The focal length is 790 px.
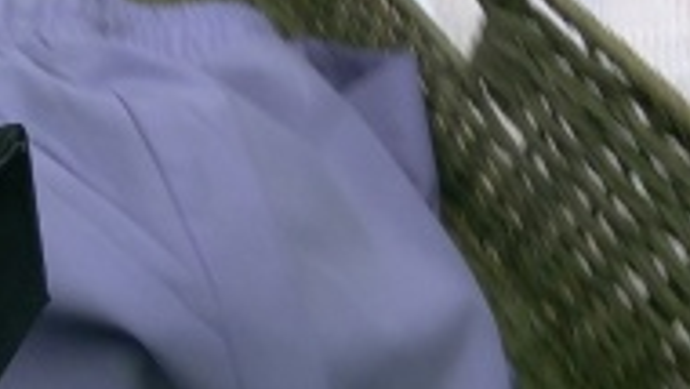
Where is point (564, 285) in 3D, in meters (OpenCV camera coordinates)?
(0.069, 0.028, 0.254)

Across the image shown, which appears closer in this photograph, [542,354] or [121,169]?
[121,169]

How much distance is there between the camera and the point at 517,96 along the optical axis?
0.236 metres

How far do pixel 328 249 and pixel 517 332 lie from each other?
96 mm

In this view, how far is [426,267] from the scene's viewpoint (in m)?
0.215

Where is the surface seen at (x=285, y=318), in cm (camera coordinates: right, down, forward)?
(-1.4, 2.7, 18.2)

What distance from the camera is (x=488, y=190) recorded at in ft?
0.872

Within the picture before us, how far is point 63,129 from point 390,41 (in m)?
0.129

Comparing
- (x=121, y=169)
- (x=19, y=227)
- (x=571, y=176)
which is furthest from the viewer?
(x=571, y=176)

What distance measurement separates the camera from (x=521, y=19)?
0.221 metres

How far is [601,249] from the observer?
235 mm

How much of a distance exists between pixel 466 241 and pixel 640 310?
68 millimetres

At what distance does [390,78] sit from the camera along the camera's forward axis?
0.263m

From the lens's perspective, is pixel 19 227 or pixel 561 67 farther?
pixel 561 67

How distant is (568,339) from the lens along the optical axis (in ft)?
0.864

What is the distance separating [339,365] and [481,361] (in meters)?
0.045

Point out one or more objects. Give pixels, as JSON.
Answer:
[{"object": "crumpled lilac cloth", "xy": [154, 270]}]

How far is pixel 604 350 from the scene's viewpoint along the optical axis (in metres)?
0.251
